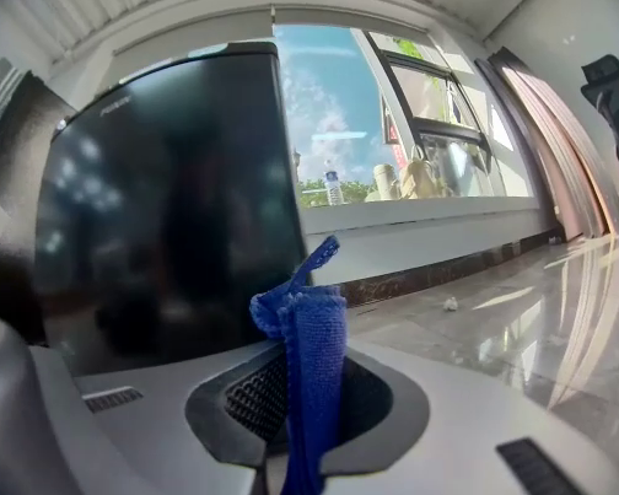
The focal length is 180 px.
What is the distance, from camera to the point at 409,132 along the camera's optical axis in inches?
40.98

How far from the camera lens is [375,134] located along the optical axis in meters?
1.182

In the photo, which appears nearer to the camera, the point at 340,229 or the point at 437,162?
the point at 340,229

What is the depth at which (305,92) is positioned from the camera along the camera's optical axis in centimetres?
110.9

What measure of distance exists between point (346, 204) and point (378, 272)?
0.956ft

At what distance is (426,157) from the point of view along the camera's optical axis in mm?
860

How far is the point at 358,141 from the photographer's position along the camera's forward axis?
1161mm

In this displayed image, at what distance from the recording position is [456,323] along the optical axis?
0.357 meters

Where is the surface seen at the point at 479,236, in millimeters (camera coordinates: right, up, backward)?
(894, 54, -767)

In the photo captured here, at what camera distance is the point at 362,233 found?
69.6 centimetres

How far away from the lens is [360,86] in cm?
117.6

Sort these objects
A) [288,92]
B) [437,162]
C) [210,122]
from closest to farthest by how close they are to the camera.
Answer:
1. [210,122]
2. [288,92]
3. [437,162]

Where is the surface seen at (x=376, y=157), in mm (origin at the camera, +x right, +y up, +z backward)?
(467, 626, -1172)

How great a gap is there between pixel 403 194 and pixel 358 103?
2.956ft

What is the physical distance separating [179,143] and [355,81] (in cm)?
170.0

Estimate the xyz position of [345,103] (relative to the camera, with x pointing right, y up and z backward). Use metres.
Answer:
(0.269, 1.069, -1.153)

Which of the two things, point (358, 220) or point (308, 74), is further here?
point (308, 74)

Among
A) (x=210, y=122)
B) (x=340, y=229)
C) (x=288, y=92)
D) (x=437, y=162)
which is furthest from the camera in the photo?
(x=437, y=162)

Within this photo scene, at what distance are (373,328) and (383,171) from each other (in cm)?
64.8

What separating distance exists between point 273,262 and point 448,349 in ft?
1.197

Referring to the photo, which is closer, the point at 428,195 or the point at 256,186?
the point at 256,186

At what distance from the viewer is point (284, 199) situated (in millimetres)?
147

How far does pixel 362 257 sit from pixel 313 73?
1479 millimetres
